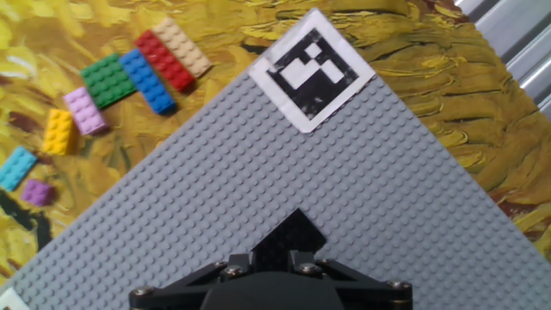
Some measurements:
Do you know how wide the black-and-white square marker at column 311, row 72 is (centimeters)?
7.0 cm
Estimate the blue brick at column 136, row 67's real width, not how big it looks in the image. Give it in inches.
0.6 in
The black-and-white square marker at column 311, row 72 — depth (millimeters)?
288 mm
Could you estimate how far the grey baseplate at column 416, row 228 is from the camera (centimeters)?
28.3 cm
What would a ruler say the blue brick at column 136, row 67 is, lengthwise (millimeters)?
51 mm
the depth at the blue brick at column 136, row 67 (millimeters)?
282 mm
